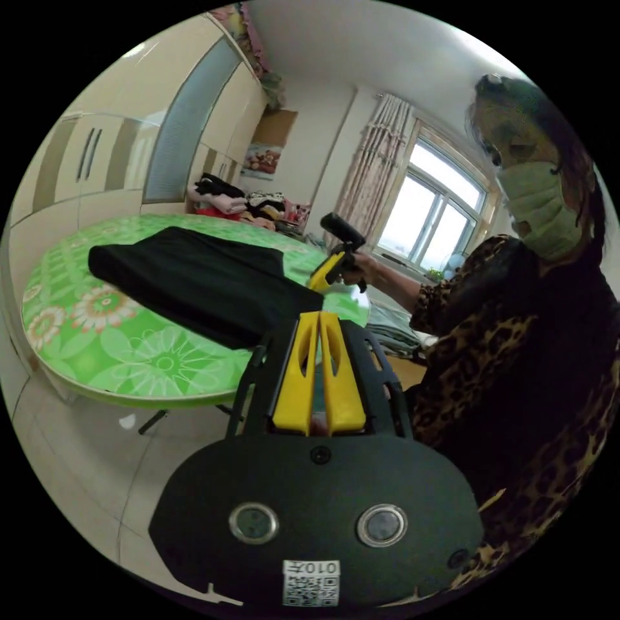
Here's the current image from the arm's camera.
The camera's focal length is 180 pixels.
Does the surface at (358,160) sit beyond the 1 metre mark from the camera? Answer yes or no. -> yes
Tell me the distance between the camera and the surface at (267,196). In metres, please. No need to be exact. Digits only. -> 2.0
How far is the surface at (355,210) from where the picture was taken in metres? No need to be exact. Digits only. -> 2.1
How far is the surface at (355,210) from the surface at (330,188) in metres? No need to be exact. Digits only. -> 0.5
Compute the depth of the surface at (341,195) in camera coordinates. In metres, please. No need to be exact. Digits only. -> 2.2
